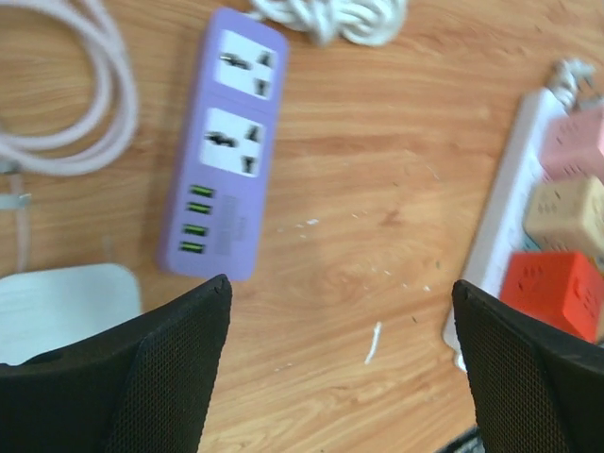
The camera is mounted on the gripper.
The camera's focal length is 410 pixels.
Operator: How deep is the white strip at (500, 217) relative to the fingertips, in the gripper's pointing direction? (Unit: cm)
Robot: 17.6
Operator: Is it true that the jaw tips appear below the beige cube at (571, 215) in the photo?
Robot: Yes.
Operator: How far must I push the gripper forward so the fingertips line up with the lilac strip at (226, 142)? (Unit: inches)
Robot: 4.1
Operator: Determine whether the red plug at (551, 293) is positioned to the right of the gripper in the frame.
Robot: Yes.
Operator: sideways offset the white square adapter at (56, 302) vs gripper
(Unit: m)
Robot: left: 0.139
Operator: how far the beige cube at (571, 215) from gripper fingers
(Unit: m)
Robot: 0.288
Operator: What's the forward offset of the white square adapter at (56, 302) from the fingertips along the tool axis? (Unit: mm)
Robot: 15
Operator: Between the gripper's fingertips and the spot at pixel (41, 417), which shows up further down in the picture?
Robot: The spot at pixel (41, 417).
